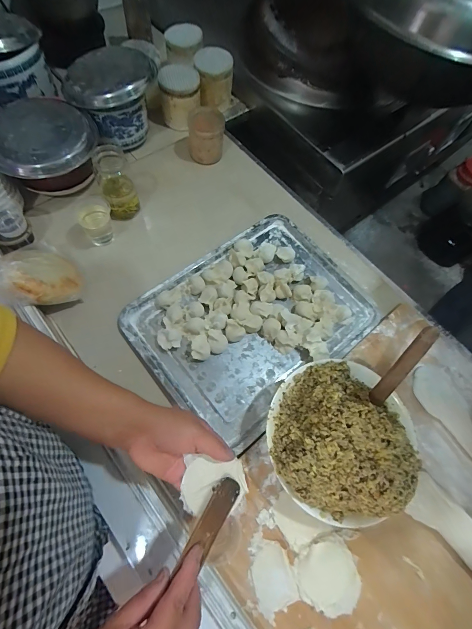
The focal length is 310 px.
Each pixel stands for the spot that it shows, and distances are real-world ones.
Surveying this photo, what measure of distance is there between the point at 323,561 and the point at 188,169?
81.6cm

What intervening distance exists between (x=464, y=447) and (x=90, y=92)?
0.950 meters

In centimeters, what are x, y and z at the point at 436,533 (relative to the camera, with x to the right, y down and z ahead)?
(31.1, 33.9, 47.3)

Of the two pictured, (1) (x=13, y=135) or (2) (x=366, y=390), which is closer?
(2) (x=366, y=390)

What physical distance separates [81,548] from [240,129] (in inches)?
38.04

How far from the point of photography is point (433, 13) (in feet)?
2.030

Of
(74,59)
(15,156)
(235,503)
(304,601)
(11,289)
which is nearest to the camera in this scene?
(235,503)

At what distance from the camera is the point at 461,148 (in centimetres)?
174.5

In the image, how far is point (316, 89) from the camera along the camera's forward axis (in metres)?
0.869

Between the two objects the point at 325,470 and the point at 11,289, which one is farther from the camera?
the point at 11,289

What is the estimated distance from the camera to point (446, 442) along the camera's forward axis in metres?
0.521

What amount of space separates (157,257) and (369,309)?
0.466 meters

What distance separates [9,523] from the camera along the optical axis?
23.7 centimetres

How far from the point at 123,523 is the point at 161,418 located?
0.207 meters

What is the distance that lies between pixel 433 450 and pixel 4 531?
59.0 cm

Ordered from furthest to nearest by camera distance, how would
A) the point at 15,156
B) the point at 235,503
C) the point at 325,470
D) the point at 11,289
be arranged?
the point at 15,156
the point at 11,289
the point at 325,470
the point at 235,503

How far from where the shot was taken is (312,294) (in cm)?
62.7

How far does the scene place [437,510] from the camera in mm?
454

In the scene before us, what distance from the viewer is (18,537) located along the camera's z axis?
247 millimetres

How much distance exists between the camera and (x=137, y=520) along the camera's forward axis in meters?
0.419

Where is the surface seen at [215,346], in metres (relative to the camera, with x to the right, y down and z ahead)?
(-0.038, 0.058, 0.558)

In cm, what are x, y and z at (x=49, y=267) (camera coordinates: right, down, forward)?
(-32.3, -8.1, 52.8)

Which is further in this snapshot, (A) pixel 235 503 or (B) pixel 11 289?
(B) pixel 11 289
